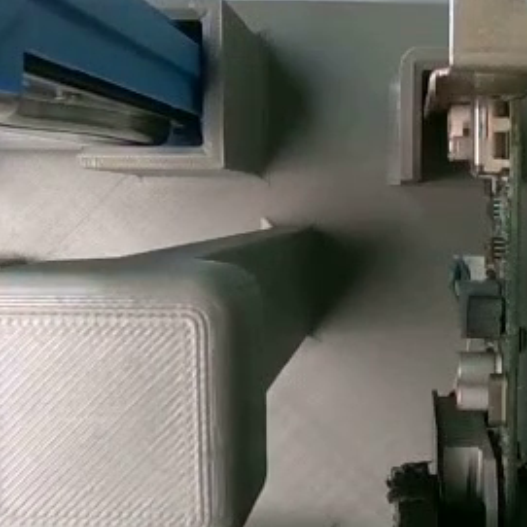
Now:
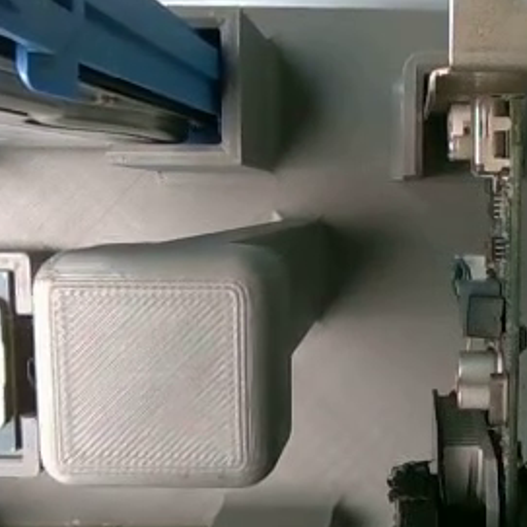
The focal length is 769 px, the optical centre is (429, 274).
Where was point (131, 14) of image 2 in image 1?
[93, 0]
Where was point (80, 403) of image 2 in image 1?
[10, 452]
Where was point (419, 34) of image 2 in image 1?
[418, 28]
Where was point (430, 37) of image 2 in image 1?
[430, 32]
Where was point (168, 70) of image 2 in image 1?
[139, 64]
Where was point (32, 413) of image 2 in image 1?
hidden
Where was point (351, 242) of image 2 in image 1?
[345, 250]
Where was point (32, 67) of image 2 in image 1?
out of view
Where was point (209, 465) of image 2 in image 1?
out of view
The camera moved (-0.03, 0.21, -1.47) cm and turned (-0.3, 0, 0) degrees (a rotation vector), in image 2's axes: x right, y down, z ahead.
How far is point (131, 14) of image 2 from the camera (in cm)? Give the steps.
In image 1: (93, 0)
Lens distortion: small
Corrected for the turn = (93, 0) rotated by (0.3, 0, 0) degrees = (92, -5)
Parallax in x = 92 - 131 = -39 px
Pixels from centre = 92 - 429 = -337 px
Depth = (focal length * move right - pixels from centre * move ahead) / parallax = (769 * (-0.03) - (-337) * (-1.47)) / (-39) = (-23.07 - 495.39) / (-39) = -518.46 / (-39) = 13.3 cm
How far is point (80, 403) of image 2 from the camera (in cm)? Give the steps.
In image 1: (10, 452)
Lens distortion: small
Corrected for the turn = (10, 452) rotated by (0.3, 0, 0) degrees = (11, 448)
Parallax in x = 11 - 80 = -69 px
Pixels from centre = 11 - 429 = -418 px
Depth = (focal length * move right - pixels from centre * move ahead) / parallax = (769 * (-0.03) - (-418) * (-1.47)) / (-69) = (-23.07 - 614.46) / (-69) = -637.53 / (-69) = 9.2 cm
